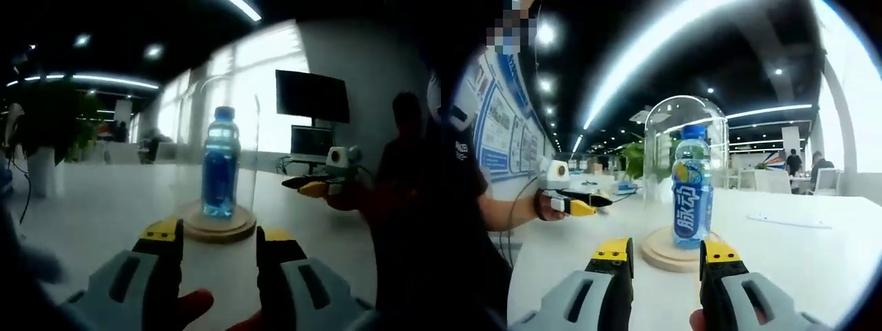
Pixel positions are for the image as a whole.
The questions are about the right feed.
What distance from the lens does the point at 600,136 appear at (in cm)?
500.2

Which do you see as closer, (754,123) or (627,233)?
(627,233)

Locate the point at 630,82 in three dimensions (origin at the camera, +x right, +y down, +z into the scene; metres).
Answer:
(-0.784, -1.827, 2.596)

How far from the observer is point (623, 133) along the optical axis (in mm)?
5073

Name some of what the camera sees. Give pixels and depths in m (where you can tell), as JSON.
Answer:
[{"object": "thin flat strip", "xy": [782, 221], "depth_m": 0.309}, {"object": "white table", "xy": [799, 259]}, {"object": "blue Mizone bottle", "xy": [692, 191], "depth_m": 0.211}, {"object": "clear glass dome cover", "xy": [658, 138]}]

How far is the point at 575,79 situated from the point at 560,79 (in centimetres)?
39.3

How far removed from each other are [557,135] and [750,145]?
7497 millimetres

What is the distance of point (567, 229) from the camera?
27.3cm

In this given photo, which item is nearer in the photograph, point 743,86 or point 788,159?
point 743,86

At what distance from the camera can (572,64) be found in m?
1.76

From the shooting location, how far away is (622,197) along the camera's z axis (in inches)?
28.53

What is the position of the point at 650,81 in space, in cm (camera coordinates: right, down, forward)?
(-35.9, -182.4, 259.7)

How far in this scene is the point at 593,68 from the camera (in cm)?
202.5

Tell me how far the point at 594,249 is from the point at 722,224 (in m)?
0.32

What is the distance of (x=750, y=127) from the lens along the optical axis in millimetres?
4118

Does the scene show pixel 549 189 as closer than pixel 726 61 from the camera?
Yes

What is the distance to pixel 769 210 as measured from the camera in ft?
1.43

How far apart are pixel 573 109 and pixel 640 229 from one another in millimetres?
4296
